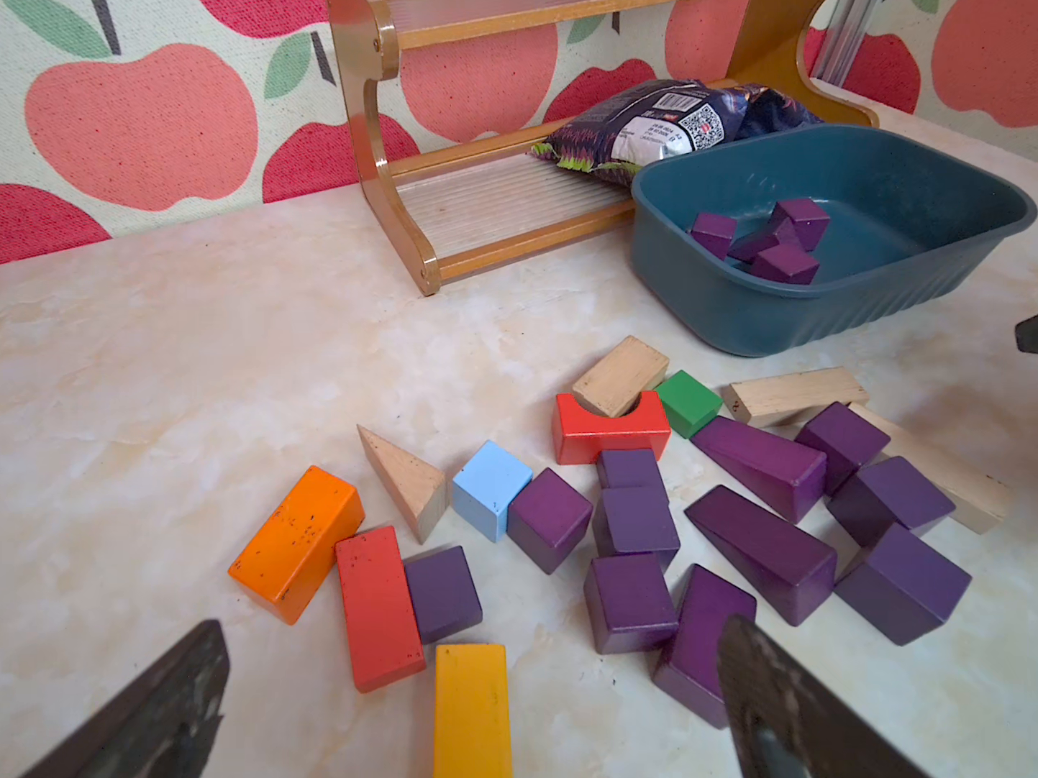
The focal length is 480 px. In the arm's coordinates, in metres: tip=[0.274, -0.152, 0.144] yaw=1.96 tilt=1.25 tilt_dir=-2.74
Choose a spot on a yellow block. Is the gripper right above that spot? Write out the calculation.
Yellow block: pixel (472, 774)
Spot straight below the gripper: (476, 750)
Offset right in the image ≈ -0.002 m
Offset up in the image ≈ -0.007 m
Image right, in the arm's axes = (cos(yaw), sin(yaw)) = (cos(1.96), sin(1.96)) = (-0.379, 0.925)
Image up, in the arm's axes = (-sin(yaw), cos(yaw)) = (-0.925, -0.379)
Move = offset right * image right + offset up * image up = -0.002 * (-0.379, 0.925) + (-0.007) * (-0.925, -0.379) = (0.007, 0.001) m
Target = tip + move = (0.274, -0.152) + (0.007, 0.001) = (0.281, -0.151) m
Distance to move = sqrt(0.007^2 + 0.001^2) = 0.007 m
Lined up (within 0.02 m)? 0.007 < 0.02, so yes
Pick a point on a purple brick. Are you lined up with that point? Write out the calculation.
Purple brick: pixel (784, 561)
Spot straight below the gripper: (476, 750)
Offset right in the image ≈ 0.138 m
Offset up in the image ≈ 0.063 m
Image right, in the arm's axes = (cos(yaw), sin(yaw)) = (cos(1.96), sin(1.96)) = (-0.379, 0.925)
Image up, in the arm's axes = (-sin(yaw), cos(yaw)) = (-0.925, -0.379)
Move = offset right * image right + offset up * image up = 0.138 * (-0.379, 0.925) + 0.063 * (-0.925, -0.379) = (-0.111, 0.104) m
Target = tip + move = (0.274, -0.152) + (-0.111, 0.104) = (0.163, -0.048) m
Distance to move = sqrt((-0.111)^2 + 0.104^2) = 0.152 m
Lined up (within 0.02 m)? 0.152 >= 0.02, so no
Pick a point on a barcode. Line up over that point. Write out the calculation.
Barcode: pixel (673, 103)
Spot straight below the gripper: (476, 750)
Offset right in the image ≈ 0.176 m
Offset up in the image ≈ 0.411 m
Image right, in the arm's axes = (cos(yaw), sin(yaw)) = (cos(1.96), sin(1.96)) = (-0.379, 0.925)
Image up, in the arm's axes = (-sin(yaw), cos(yaw)) = (-0.925, -0.379)
Move = offset right * image right + offset up * image up = 0.176 * (-0.379, 0.925) + 0.411 * (-0.925, -0.379) = (-0.447, 0.007) m
Target = tip + move = (0.274, -0.152) + (-0.447, 0.007) = (-0.173, -0.145) m
Distance to move = sqrt((-0.447)^2 + 0.007^2) = 0.447 m
Lined up before moving (within 0.02 m)? 0.447 >= 0.02, so no
